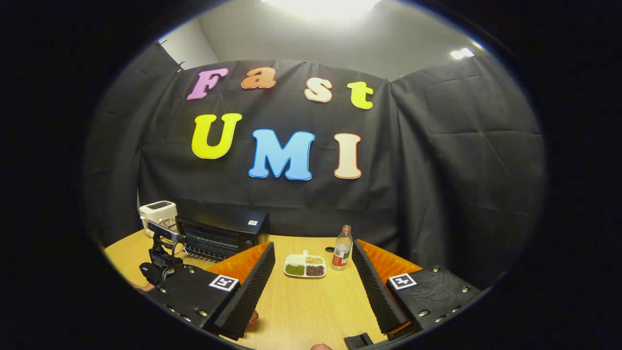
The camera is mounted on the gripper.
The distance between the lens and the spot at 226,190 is 71.5 cm.
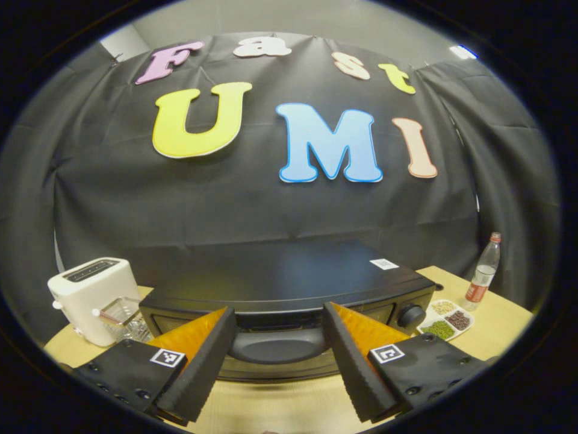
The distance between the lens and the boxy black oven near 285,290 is 19.8 cm.
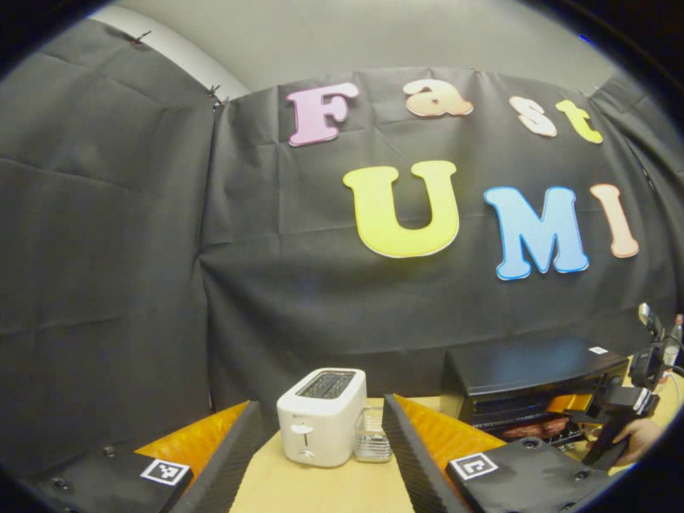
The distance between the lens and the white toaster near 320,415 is 37.7 cm.
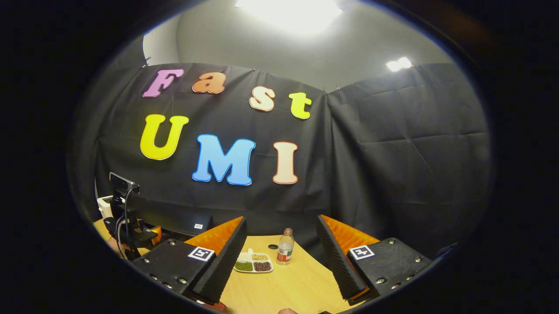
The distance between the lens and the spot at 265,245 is 56.9 cm.
